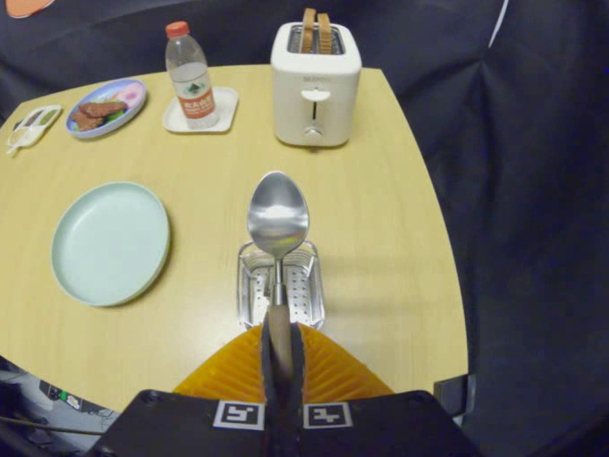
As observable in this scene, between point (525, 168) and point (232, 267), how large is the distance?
723 mm

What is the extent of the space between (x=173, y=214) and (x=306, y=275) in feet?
0.715

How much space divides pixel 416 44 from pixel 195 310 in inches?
33.29

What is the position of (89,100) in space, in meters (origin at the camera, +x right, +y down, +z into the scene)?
(-0.519, -0.340, 0.480)

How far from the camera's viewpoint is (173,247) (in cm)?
36.2

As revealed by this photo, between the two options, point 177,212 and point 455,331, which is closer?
point 455,331

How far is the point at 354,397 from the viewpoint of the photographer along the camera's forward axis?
0.260 ft

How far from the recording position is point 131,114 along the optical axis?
46.6 centimetres

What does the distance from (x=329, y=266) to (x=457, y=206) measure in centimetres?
70.6

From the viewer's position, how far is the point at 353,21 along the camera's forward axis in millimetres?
531

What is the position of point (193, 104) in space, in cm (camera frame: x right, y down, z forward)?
(-17.9, -22.8, 40.0)

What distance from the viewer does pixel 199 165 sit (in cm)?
42.9

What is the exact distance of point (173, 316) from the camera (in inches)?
12.50

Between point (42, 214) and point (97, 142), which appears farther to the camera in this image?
point (97, 142)

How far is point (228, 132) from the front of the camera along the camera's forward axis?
0.465 metres

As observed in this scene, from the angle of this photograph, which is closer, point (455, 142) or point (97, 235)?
point (97, 235)

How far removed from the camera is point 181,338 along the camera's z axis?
30.4cm

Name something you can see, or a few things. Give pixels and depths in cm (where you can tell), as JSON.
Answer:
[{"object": "water bottle", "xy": [191, 77]}, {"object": "metal spoon", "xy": [277, 216]}, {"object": "small white dish", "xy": [32, 126]}, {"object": "table", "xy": [387, 232], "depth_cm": 38.3}, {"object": "wire cutlery holder", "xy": [245, 285]}, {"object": "pale green plate", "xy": [111, 243], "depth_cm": 35.0}]
